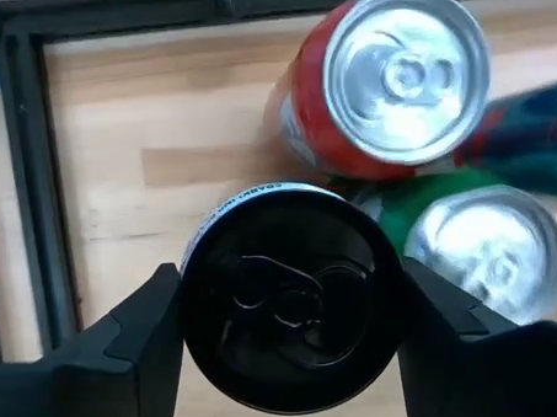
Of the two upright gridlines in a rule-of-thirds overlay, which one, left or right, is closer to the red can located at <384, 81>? right
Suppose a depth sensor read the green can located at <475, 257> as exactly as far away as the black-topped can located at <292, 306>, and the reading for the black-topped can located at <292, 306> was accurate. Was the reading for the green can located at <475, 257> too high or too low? too low
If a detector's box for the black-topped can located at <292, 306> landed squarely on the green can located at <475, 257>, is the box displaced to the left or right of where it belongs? right
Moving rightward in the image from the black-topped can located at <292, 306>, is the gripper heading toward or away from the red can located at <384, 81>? toward
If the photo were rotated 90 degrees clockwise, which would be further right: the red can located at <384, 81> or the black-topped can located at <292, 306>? the red can
